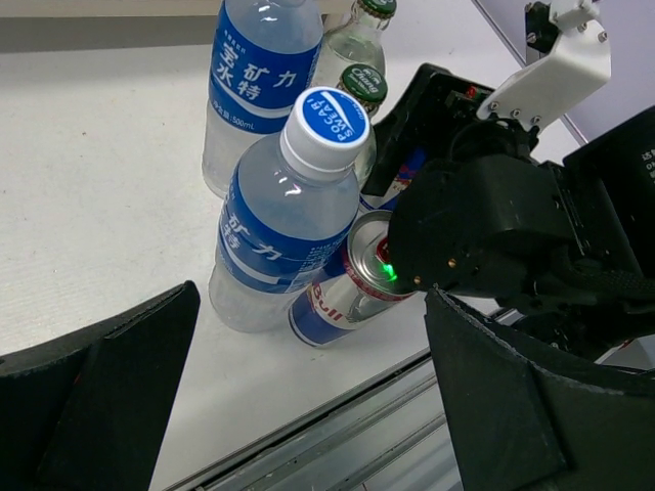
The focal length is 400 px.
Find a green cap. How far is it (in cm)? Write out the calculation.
Pixel: (362, 81)
Endpoints: (346, 69), (384, 99)
Apparent size = √((384 − 346)² + (99 − 69)²) = 48 px
Actual size ≈ 2.7 cm
Depth = focal length × actual size / apparent size = 400 × 2.7 / 48 = 22.5 cm
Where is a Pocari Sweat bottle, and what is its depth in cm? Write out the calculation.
Pixel: (290, 207)
Endpoints: (231, 181), (343, 238)
Apparent size = √((343 − 231)² + (238 − 181)²) = 126 px
Actual size ≈ 5.8 cm
Depth = focal length × actual size / apparent size = 400 × 5.8 / 126 = 18.4 cm
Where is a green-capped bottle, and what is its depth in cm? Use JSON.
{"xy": [353, 43], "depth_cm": 27.1}
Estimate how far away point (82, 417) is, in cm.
8.1
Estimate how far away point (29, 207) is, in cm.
29.3
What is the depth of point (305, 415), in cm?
29.5
